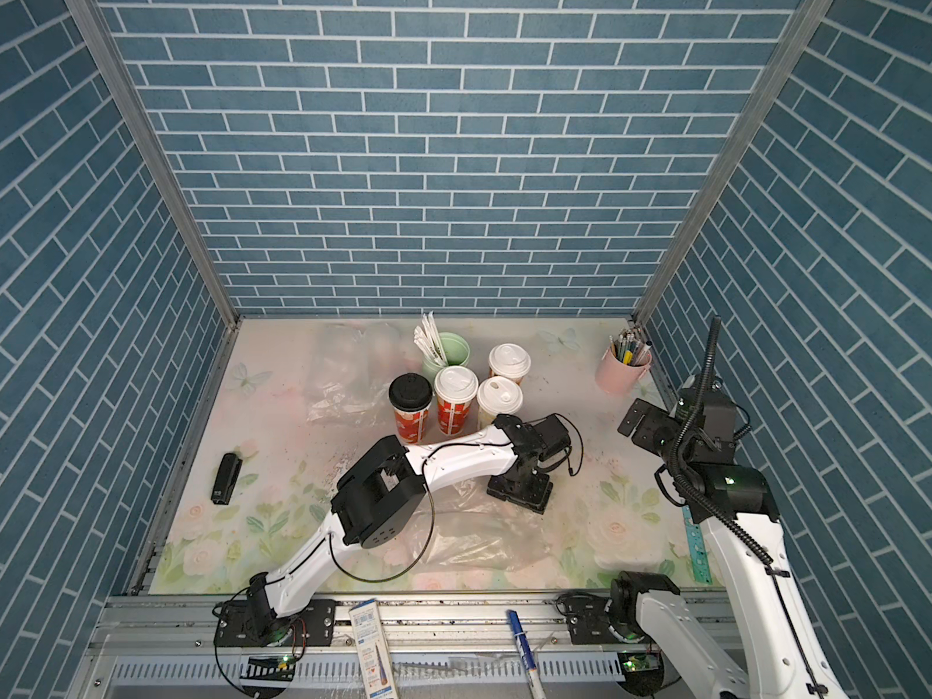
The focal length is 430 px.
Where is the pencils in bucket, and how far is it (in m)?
(632, 347), 0.966 m
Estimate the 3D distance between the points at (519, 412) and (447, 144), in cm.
57.0
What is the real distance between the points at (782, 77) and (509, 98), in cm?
49.5
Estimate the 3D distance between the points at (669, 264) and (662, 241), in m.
0.077
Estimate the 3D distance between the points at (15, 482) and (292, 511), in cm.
43.7
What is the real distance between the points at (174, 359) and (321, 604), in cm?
62.1
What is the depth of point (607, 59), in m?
0.775
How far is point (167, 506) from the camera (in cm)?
93.2
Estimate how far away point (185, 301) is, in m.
1.045
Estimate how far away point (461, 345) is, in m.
0.992
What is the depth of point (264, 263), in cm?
112.8
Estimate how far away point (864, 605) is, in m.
0.644
